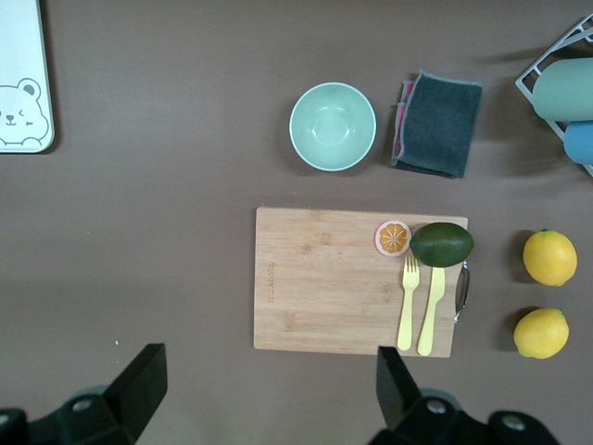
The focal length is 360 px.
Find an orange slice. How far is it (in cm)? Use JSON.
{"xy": [392, 235], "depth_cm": 55.6}
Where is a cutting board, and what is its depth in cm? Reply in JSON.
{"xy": [328, 296], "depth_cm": 57.9}
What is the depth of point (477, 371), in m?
0.610
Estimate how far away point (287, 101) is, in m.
0.545
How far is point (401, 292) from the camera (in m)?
0.575
